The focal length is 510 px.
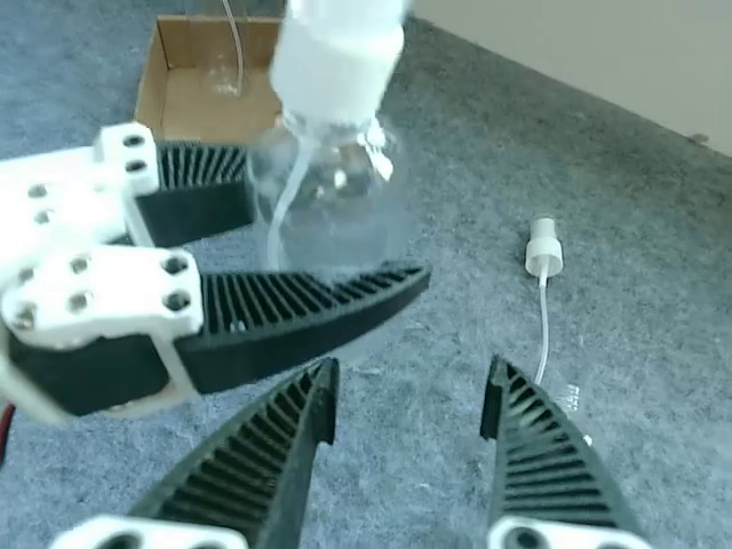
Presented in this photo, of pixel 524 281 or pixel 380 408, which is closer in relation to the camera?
pixel 380 408

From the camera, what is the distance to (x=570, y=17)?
42.6cm

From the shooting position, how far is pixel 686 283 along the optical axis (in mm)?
346

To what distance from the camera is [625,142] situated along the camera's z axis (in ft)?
1.381

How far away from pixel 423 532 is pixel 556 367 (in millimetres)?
120

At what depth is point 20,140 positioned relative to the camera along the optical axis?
0.352 metres

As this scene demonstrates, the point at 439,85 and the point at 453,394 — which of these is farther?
the point at 439,85

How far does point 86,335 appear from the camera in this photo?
0.343ft

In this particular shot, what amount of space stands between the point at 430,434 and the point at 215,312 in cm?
18.1

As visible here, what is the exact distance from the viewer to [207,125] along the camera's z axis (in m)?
0.378

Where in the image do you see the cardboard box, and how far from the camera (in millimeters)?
(173,93), 392 millimeters

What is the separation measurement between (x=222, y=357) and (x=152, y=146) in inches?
2.65

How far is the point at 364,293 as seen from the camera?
0.130 m

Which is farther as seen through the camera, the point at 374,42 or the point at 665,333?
the point at 665,333

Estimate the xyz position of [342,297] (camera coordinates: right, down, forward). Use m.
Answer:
(-0.009, 0.006, 0.128)

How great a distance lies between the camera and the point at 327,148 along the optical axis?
11.9cm

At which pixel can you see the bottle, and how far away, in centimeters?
[326,200], 12.5 centimeters

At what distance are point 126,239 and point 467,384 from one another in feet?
0.668

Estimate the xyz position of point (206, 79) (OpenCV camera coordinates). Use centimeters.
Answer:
(-13.6, -15.4, 40.6)
